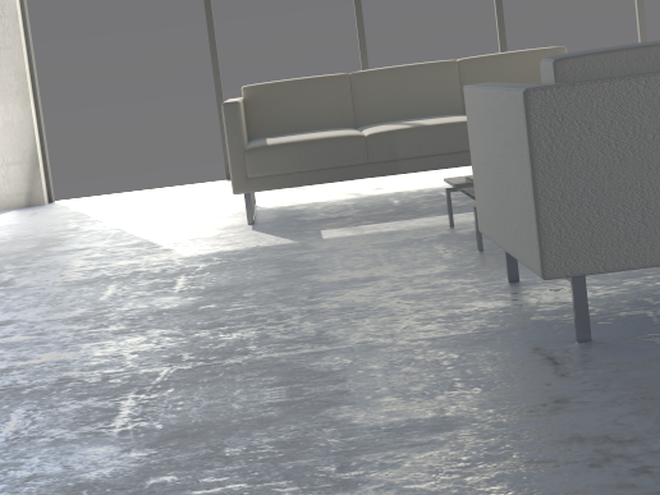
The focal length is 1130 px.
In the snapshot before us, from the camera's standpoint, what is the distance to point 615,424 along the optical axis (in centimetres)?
209

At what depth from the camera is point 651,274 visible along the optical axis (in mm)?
3302

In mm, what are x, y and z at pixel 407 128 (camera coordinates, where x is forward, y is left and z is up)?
(5356, -363, 561)

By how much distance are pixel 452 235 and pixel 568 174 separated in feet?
5.90

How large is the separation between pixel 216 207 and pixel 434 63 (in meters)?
1.43

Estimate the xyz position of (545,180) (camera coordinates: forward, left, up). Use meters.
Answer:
(2.59, -0.48, 0.15)

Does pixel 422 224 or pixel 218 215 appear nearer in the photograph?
pixel 422 224

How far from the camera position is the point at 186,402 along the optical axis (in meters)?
2.52

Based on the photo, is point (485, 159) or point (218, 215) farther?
point (218, 215)

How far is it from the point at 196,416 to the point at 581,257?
36.9 inches

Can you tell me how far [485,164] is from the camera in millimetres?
3141

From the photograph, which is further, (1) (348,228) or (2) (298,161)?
(2) (298,161)

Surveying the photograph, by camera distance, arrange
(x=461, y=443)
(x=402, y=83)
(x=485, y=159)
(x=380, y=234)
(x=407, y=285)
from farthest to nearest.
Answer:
(x=402, y=83) > (x=380, y=234) > (x=407, y=285) > (x=485, y=159) > (x=461, y=443)

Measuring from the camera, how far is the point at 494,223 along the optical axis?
312 centimetres

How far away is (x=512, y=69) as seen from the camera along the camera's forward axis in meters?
5.93

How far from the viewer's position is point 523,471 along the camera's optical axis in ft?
6.27

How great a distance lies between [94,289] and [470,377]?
200cm

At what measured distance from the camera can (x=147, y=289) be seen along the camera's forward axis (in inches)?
157

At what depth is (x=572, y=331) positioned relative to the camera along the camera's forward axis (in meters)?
2.76

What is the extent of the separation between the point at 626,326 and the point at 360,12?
17.5 ft

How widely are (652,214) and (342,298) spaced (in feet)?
3.65

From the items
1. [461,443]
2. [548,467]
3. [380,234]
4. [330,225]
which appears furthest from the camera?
[330,225]

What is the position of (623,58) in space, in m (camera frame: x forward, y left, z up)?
(2.62, -0.67, 0.43)
